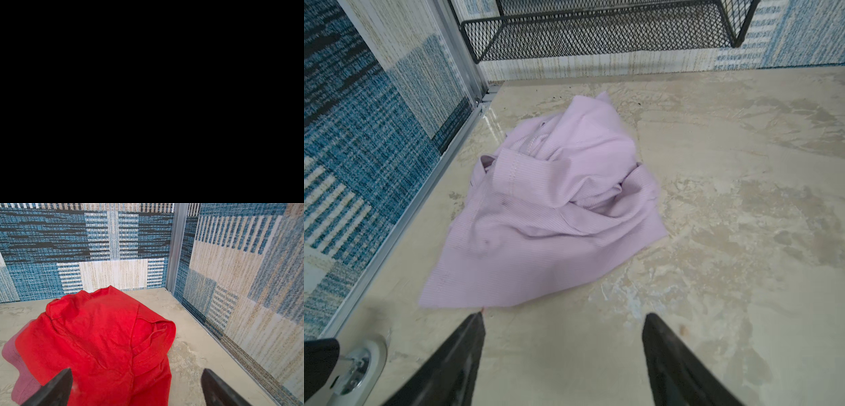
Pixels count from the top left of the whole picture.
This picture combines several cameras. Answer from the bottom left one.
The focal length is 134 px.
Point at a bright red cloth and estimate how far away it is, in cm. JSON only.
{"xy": [96, 341], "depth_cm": 23.8}
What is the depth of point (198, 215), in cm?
39.8
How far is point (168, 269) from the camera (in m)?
0.551
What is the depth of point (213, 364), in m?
0.268
